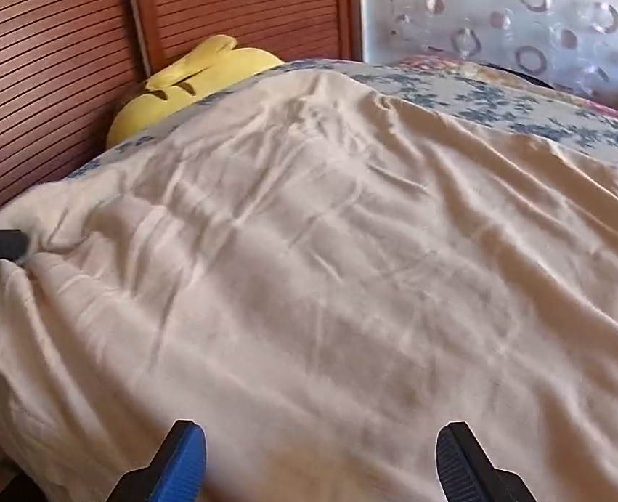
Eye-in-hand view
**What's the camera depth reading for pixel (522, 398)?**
132 mm

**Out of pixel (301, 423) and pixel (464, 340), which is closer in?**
pixel (301, 423)

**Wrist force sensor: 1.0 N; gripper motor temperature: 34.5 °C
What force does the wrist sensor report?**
1.0 N

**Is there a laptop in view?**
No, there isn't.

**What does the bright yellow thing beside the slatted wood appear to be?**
It appears to be a soft plush toy or cushion.

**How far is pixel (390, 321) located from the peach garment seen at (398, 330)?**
5 mm

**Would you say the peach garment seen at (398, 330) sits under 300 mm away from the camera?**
yes

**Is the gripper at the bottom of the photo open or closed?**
The gripper is open.

